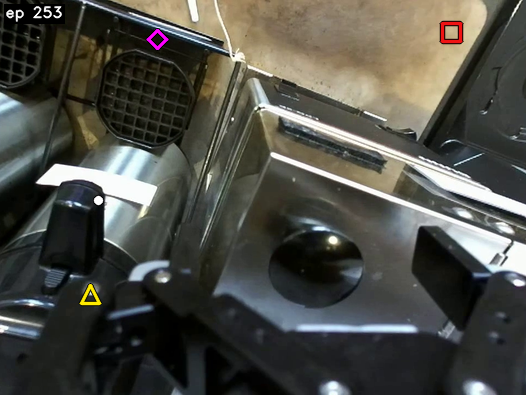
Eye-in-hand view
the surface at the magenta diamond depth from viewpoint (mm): 429
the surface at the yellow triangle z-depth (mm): 101
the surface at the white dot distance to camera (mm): 262
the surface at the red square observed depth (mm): 548
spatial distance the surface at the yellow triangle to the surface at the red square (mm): 585
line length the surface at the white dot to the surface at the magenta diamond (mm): 241
